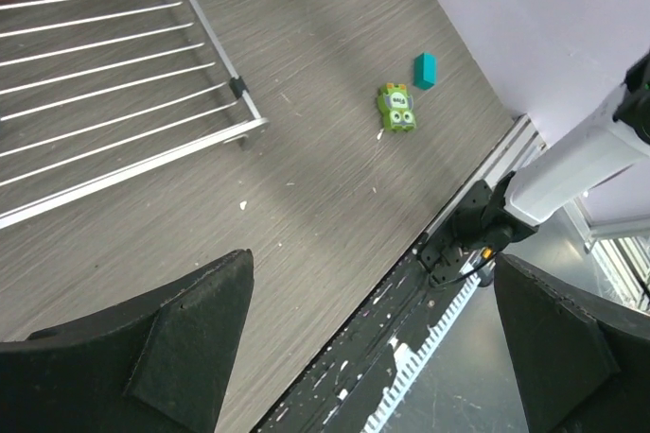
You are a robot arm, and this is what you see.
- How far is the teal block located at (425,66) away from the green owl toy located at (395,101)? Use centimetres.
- 9.4 centimetres
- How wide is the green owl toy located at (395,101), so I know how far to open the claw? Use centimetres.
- 5.1 centimetres
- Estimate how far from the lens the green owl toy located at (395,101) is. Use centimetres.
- 60.6 centimetres
